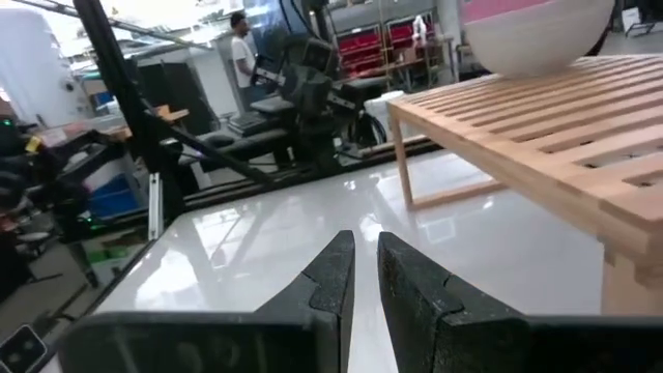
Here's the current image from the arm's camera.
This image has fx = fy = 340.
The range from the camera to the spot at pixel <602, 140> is 0.18 metres.
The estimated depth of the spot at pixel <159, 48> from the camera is 3.87 metres.
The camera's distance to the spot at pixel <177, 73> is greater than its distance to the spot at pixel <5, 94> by 0.82 metres.
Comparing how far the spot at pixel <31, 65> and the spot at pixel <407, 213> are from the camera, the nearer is the spot at pixel <407, 213>.
